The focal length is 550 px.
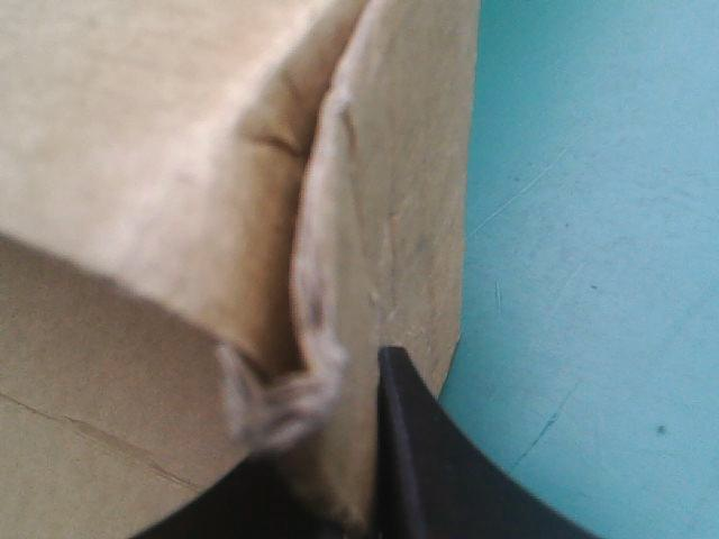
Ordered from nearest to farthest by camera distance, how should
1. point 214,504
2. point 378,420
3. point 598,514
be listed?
point 214,504 → point 378,420 → point 598,514

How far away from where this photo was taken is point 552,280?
228 millimetres

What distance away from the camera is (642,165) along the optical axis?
235mm

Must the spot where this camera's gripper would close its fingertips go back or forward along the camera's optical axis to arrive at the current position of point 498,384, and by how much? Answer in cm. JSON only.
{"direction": "forward", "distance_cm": 9.7}

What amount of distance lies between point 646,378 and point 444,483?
16.6cm

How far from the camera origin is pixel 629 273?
0.22m

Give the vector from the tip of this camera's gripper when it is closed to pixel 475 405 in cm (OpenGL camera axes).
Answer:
(4.5, -3.2, -9.7)

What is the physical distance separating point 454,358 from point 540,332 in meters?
0.04

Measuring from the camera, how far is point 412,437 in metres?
0.08

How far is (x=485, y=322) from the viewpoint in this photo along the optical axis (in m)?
0.23

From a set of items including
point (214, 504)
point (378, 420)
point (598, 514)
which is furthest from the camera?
point (598, 514)

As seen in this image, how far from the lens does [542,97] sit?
0.852 feet

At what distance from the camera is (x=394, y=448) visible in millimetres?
82

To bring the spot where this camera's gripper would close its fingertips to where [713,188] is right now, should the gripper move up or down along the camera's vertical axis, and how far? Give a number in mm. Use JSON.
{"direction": "up", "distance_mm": 54}

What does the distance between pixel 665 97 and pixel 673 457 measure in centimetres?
14.8

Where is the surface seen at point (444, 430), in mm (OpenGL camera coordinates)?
(13, -29, -86)

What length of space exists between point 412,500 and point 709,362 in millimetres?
182

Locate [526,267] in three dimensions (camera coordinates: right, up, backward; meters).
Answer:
(0.070, -0.010, -0.233)

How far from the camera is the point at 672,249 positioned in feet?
0.72

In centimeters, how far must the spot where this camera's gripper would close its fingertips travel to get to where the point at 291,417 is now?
5.2

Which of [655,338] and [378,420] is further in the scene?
[655,338]

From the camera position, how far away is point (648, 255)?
0.727 ft

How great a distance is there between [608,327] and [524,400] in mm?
43

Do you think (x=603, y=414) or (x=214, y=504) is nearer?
(x=214, y=504)

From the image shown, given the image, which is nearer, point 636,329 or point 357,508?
point 357,508

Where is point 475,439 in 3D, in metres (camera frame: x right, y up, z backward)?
(0.045, -0.076, -0.215)

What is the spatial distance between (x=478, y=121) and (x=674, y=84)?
0.08 m
